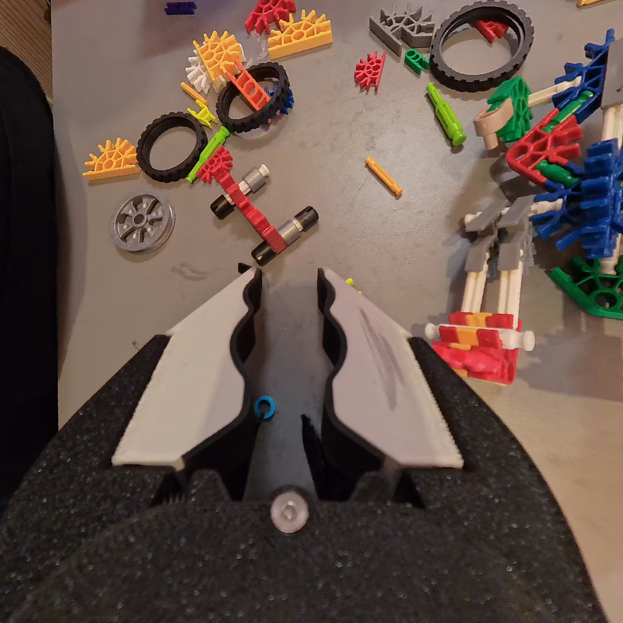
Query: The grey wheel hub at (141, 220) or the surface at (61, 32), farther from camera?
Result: The surface at (61, 32).
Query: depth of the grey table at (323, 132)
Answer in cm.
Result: 17.5 cm.
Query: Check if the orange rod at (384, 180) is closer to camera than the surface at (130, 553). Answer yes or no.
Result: No.
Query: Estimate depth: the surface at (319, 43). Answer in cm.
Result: 18.5 cm.
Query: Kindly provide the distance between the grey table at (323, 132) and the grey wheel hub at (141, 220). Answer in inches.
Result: 4.5 in.
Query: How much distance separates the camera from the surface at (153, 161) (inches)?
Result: 7.5 in.
